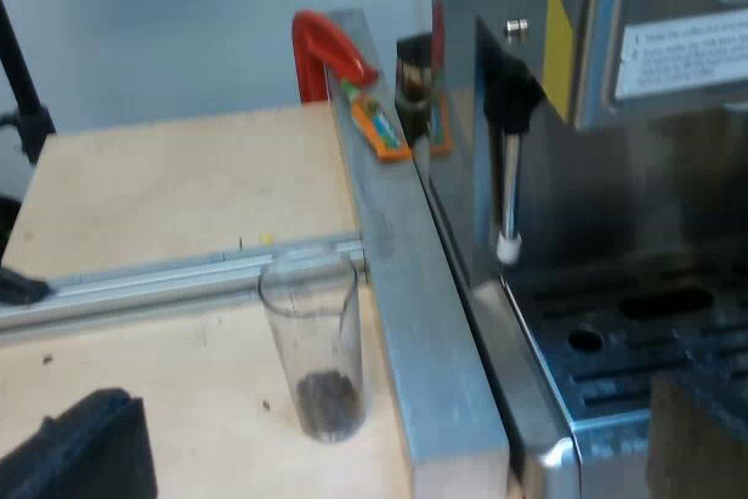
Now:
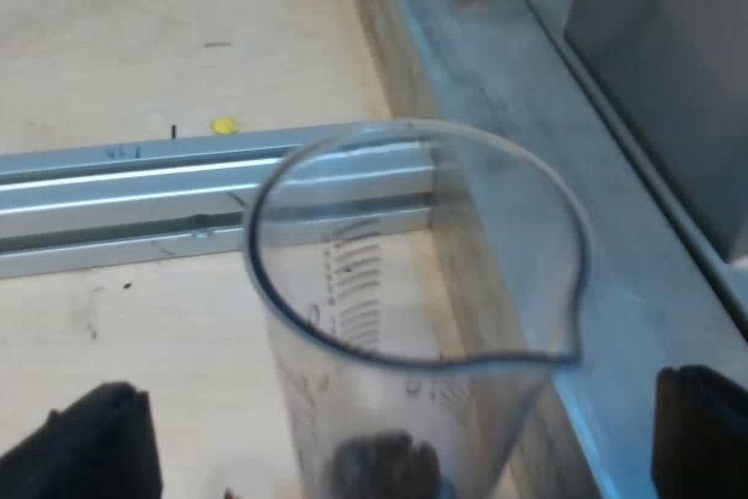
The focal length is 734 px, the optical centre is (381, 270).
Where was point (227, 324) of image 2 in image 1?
[266, 335]
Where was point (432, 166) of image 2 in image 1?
[362, 255]
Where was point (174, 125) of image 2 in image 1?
[240, 238]
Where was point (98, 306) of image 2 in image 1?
[206, 330]
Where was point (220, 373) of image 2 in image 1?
[262, 356]
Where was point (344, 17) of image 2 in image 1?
[335, 170]
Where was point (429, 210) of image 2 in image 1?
[366, 275]
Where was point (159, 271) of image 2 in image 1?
[234, 313]
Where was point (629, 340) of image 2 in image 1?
[421, 325]
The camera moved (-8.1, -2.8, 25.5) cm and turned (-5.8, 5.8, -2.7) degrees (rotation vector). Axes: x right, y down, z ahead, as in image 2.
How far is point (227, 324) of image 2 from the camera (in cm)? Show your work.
In image 1: (266, 335)
Lens distortion: small
Without the rotation = (266, 335) rotated by (5.8, -5.8, 2.7) degrees = (188, 254)
Parallax in y = 254 - 324 = -70 px
Pixels from centre = 254 - 270 = -16 px
Depth = (focal length × move down - pixels from centre × move ahead) / parallax = (734 × (-2.8) - (-16) × 25.5) / (-70) = (-2055.2 - (-408)) / (-70) = -1647.2 / (-70) = 23.5 cm
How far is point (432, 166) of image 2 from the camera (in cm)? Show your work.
In image 1: (362, 255)
Lens distortion: small
Without the rotation = (362, 255) rotated by (5.8, -5.8, 2.7) degrees = (289, 177)
Parallax in x = 289 - 432 = -143 px
Pixels from centre = 289 - 381 = -92 px
Depth = (focal length × move right - pixels from centre × move ahead) / parallax = (734 × (-8.1) - (-92) × 25.5) / (-143) = (-5945.4 - (-2346)) / (-143) = -3599.4 / (-143) = 25.2 cm
